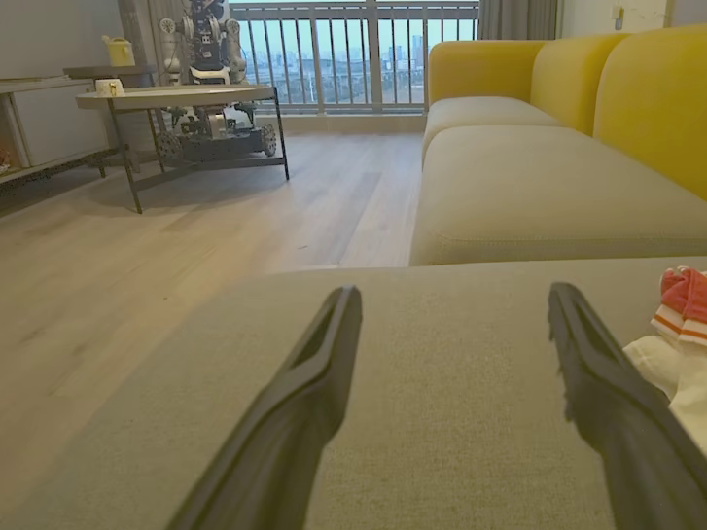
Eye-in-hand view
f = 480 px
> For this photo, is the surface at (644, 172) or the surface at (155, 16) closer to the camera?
The surface at (644, 172).
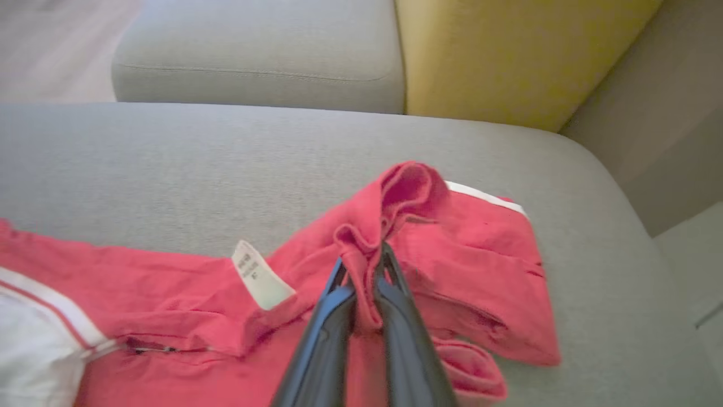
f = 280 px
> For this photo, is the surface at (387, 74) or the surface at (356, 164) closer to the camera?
The surface at (356, 164).
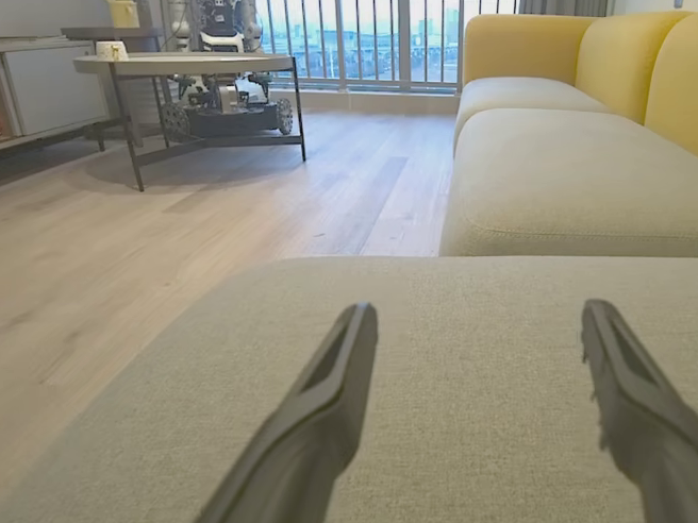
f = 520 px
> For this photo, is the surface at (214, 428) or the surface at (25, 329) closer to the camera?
The surface at (214, 428).
